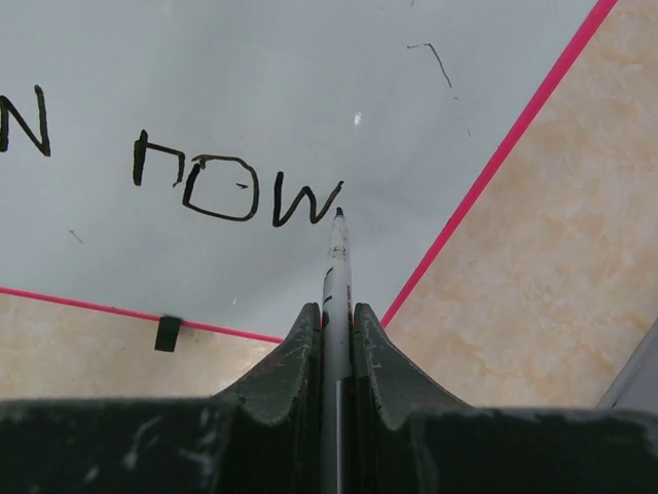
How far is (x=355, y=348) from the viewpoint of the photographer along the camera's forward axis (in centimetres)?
10.0

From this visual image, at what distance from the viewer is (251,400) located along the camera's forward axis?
6.9 centimetres

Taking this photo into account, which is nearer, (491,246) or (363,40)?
(363,40)

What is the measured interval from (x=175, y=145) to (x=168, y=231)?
0.185 ft

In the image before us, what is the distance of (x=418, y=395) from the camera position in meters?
0.072

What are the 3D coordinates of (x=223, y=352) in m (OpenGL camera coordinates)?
(-0.079, -0.079, -0.338)

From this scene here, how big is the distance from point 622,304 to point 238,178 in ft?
1.226

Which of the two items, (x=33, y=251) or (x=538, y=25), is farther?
(x=33, y=251)

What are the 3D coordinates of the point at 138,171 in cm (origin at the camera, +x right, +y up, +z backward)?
(-8.6, 3.4, -20.6)

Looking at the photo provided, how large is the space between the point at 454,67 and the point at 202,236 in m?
0.148

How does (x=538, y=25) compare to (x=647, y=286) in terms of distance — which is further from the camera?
(x=647, y=286)

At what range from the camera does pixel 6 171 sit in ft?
0.692

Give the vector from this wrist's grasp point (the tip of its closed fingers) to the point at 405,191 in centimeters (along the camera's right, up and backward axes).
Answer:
(3.1, 4.7, -5.6)

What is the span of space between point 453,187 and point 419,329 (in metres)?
0.188

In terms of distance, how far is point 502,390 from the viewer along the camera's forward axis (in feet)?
1.252

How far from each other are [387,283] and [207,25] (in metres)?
0.161

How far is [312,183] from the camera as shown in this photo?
0.205m

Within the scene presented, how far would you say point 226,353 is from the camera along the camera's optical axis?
0.339m

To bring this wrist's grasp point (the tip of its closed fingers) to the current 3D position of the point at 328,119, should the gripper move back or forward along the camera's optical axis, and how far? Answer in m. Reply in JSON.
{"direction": "forward", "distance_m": 0.031}

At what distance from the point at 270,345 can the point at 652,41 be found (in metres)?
0.414

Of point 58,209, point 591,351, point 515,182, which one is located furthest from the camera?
point 591,351

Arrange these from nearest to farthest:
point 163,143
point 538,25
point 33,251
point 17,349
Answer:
point 538,25 → point 163,143 → point 33,251 → point 17,349

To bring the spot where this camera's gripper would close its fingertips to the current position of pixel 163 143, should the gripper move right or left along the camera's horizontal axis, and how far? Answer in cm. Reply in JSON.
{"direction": "left", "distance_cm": 7.5}

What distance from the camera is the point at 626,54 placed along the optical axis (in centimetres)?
36.6

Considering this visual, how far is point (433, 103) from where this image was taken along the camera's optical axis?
0.171m

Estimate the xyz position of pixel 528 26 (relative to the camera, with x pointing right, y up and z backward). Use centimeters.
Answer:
(6.8, 7.5, -14.7)

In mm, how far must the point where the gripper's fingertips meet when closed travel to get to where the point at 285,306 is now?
137
